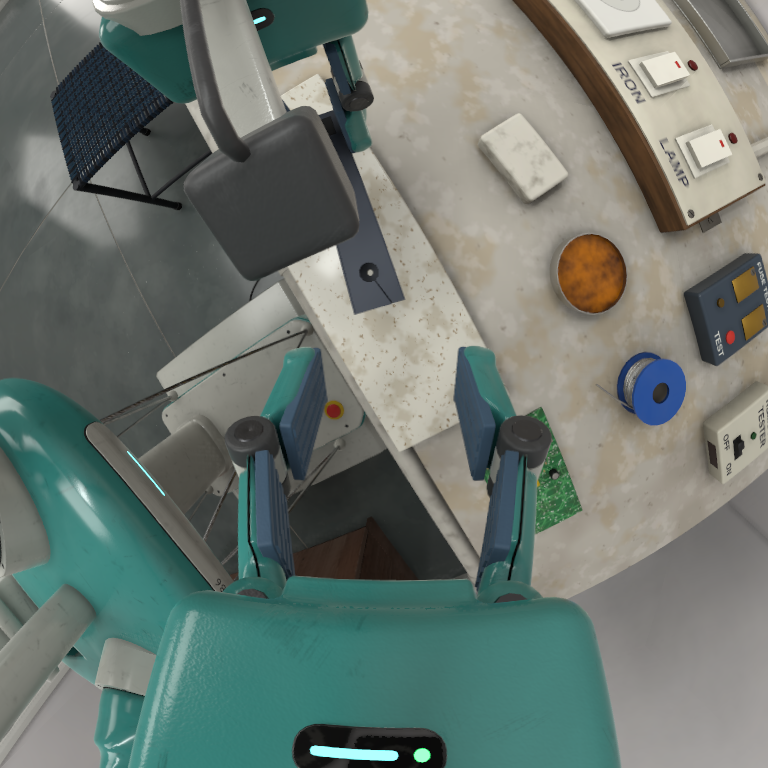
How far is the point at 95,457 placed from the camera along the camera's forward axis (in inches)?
10.54

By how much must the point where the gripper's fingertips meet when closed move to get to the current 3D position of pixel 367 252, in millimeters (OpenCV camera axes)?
(-11, -74, 63)

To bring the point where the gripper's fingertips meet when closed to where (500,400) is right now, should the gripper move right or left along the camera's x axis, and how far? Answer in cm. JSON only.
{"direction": "right", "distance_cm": 3.3}

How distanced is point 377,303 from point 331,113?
11.6 cm

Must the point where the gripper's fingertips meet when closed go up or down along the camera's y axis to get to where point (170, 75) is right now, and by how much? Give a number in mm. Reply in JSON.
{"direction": "up", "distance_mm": 96}

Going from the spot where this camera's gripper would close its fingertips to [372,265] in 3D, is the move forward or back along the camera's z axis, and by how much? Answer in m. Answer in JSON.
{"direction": "forward", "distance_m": 0.072}

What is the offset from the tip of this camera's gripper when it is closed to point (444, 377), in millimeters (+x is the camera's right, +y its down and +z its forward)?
(44, -8, 153)

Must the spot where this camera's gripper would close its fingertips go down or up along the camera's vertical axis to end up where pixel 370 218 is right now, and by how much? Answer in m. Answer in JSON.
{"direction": "up", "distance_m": 0.093}

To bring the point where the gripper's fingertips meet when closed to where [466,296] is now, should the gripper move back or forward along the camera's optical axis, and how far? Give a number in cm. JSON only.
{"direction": "forward", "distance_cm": 14.3}

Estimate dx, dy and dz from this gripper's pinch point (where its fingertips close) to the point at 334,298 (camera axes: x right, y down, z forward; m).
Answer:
(-0.039, -0.067, 0.144)

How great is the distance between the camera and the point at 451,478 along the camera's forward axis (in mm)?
321

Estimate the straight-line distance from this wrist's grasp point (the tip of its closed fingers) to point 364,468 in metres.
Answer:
1.07

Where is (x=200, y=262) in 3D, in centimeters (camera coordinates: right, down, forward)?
(-55.4, -36.7, 103.8)

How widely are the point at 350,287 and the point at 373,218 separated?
0.131 feet

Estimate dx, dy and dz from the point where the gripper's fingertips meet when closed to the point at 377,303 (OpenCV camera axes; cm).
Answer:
(-0.5, -4.7, 7.0)

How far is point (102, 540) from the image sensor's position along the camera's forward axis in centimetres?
24.8

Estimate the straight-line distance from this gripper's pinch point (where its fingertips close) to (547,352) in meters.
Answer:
0.20

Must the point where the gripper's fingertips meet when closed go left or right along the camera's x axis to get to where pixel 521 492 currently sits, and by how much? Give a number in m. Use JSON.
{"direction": "right", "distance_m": 0.030}

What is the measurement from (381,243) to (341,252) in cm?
2.2

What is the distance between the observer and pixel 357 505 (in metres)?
1.22
